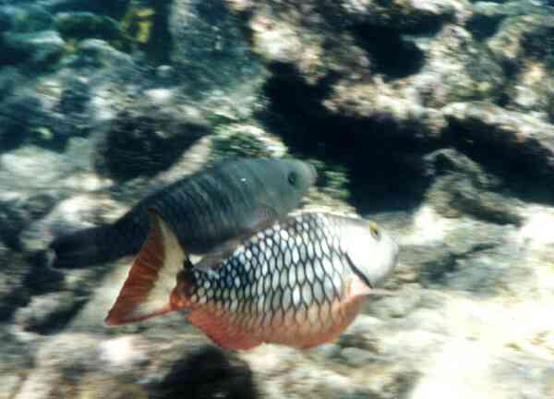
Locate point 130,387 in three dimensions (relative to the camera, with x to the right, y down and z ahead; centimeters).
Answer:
(-66, 84, 200)

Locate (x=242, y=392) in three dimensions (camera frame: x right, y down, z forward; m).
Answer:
(-0.16, 0.88, 2.03)

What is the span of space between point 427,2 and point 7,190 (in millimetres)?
6084

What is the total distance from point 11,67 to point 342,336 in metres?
10.9

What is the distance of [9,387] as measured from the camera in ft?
7.56

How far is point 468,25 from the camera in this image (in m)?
6.76

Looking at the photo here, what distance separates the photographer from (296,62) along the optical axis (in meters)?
5.06

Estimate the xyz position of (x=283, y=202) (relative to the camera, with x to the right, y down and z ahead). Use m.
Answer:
(0.05, 0.03, 3.65)

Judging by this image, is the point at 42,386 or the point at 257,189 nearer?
the point at 42,386

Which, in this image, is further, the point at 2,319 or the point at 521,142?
the point at 521,142

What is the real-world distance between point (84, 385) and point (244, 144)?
3.92m

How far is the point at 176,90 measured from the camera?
788cm

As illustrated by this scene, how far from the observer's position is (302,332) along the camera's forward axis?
2.04 m

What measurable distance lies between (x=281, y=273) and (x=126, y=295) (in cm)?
68

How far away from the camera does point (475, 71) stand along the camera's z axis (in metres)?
5.93

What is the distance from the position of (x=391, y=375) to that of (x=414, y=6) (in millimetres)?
4944

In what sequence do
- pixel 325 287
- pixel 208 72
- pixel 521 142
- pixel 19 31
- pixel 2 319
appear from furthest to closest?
pixel 19 31 → pixel 208 72 → pixel 521 142 → pixel 2 319 → pixel 325 287

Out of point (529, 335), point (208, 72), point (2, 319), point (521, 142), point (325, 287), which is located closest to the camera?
point (325, 287)

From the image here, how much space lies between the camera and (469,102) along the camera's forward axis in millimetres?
5191

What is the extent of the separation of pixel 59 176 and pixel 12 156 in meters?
2.04

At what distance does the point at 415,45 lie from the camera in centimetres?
580

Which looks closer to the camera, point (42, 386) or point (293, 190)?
point (42, 386)

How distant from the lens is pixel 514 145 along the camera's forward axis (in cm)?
479
